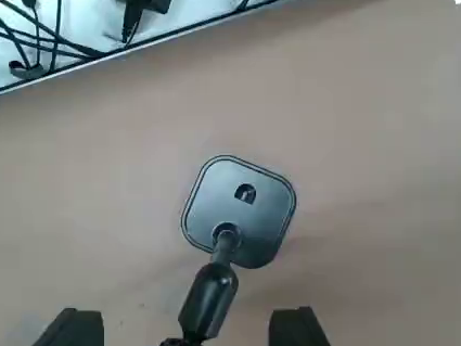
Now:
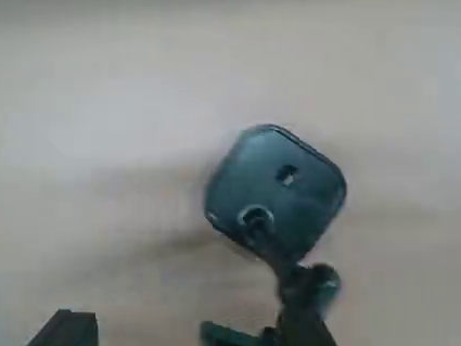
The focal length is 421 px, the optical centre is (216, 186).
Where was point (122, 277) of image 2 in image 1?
[130, 299]
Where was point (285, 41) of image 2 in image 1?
[223, 90]
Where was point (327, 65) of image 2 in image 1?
[259, 101]
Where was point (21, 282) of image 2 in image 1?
[54, 316]
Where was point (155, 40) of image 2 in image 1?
[125, 112]
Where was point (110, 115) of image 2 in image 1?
[101, 174]
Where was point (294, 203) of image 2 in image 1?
[254, 213]
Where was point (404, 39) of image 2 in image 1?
[317, 67]
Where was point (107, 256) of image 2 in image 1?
[117, 284]
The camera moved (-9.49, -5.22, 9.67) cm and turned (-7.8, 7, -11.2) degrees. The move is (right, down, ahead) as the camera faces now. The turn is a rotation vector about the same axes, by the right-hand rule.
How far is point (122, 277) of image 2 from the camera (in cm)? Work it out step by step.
In image 1: (130, 299)
Lens distortion: small
Without the rotation = (130, 299) rotated by (7.8, -7, 11.2) degrees = (63, 219)
Shift in x = 63 − 122 = -59 px
Pixels from centre = 63 − 216 = -153 px
Depth = (focal length × move right − pixels from centre × move ahead) / shift = (421 × (-9.49) − (-153) × 9.67) / (-59) = (-3995.29 − (-1479.51)) / (-59) = -2515.78 / (-59) = 42.6 cm
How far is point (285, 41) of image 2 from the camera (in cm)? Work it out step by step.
In image 1: (223, 90)
Lens distortion: small
Without the rotation = (223, 90) rotated by (7.8, -7, 11.2) degrees = (196, 26)
Shift in x = 196 − 285 = -89 px
Pixels from centre = 196 − 216 = -20 px
Depth = (focal length × move right − pixels from centre × move ahead) / shift = (421 × (-9.49) − (-20) × 9.67) / (-89) = (-3995.29 − (-193.4)) / (-89) = -3801.89 / (-89) = 42.7 cm
